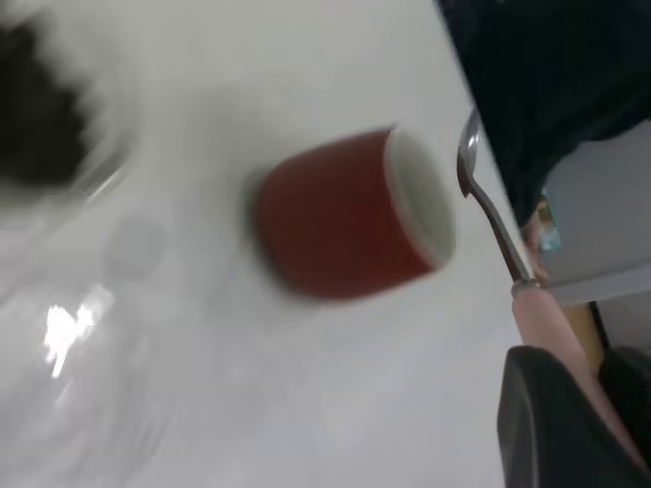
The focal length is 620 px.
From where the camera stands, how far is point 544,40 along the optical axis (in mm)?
1055

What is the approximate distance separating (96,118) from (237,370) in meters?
0.131

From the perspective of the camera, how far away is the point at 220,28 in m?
0.370

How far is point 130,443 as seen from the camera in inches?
9.45

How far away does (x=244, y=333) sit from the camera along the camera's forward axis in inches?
12.30

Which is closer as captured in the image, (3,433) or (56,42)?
(3,433)

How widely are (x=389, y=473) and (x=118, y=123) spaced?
0.264 m

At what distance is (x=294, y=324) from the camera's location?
0.350 metres

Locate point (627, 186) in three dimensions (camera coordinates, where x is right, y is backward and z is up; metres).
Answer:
(0.712, -1.520, 0.157)

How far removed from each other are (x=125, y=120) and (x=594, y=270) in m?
1.585

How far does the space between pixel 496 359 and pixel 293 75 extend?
14.14 inches

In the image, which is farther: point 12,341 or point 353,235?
point 353,235

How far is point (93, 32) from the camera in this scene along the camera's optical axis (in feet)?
0.927

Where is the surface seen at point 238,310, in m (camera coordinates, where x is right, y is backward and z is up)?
(-0.047, -0.313, -0.030)

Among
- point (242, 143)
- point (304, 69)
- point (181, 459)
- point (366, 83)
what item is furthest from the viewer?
point (366, 83)

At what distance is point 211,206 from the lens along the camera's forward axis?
31.6 centimetres

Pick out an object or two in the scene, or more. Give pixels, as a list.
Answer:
- pink handle (544, 325)

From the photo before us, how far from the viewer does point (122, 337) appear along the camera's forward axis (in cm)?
25.0
